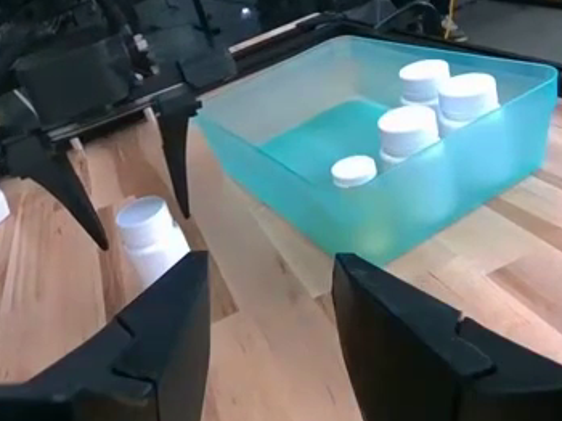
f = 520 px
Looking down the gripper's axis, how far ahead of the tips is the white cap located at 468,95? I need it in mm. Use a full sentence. The remaining forward travel before the fingers are even with the white cap located at 468,95 is 241 mm.
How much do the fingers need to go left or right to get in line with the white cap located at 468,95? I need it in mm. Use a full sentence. Relative to the jaws, the side-to-side position of the white cap located at 468,95 is 144 mm to the right.
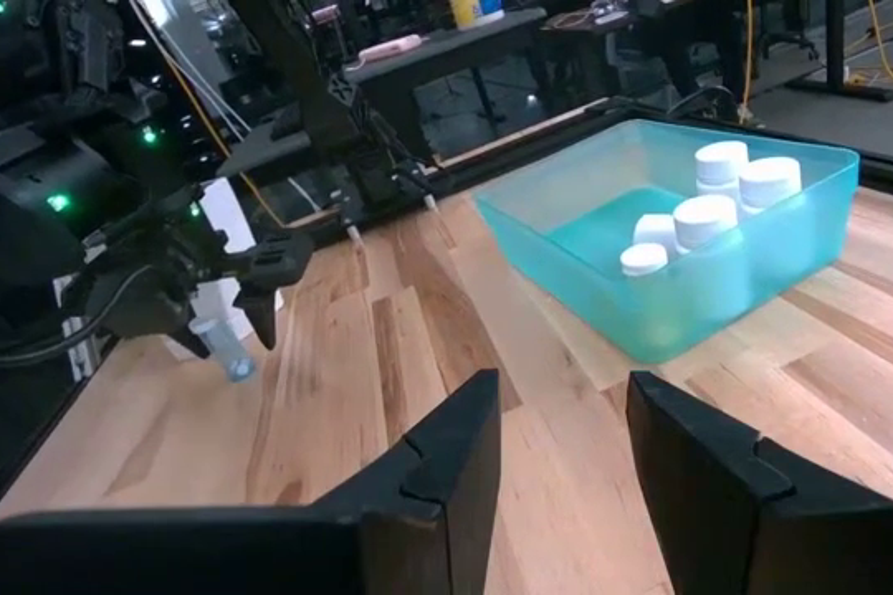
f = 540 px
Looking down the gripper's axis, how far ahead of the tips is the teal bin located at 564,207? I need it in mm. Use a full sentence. The remaining forward travel before the fingers are even with the teal bin located at 564,207 is 442 mm.
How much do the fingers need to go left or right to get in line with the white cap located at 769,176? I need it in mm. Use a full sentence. Relative to the jaws, the side-to-side position of the white cap located at 769,176 is 144 mm to the right.
